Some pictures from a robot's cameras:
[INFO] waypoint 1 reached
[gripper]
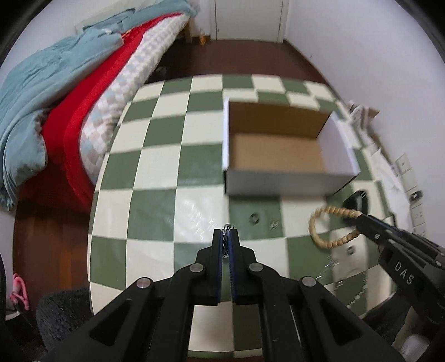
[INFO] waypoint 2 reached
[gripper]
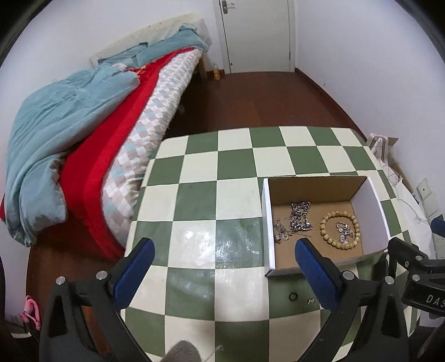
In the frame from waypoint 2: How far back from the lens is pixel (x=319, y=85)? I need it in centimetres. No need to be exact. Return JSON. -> {"estimate_cm": 133}
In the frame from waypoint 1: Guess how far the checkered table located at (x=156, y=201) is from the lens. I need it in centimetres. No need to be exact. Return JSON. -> {"estimate_cm": 24}
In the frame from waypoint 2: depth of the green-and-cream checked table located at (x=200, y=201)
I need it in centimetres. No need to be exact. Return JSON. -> {"estimate_cm": 30}
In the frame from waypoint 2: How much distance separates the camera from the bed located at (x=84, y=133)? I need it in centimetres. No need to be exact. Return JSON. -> {"estimate_cm": 41}
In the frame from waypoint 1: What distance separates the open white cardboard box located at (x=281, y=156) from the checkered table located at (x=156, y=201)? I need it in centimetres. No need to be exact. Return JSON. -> {"estimate_cm": 21}
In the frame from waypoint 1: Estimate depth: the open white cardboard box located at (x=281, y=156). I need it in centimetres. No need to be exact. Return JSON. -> {"estimate_cm": 27}
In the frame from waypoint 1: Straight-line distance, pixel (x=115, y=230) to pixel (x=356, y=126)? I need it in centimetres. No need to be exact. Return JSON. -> {"estimate_cm": 56}
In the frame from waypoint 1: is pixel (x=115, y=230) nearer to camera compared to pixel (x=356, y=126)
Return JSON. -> {"estimate": true}
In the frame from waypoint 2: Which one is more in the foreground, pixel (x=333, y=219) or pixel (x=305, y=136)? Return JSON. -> {"estimate": "pixel (x=333, y=219)"}
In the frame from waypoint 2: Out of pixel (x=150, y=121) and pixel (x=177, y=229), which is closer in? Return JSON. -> {"estimate": "pixel (x=177, y=229)"}
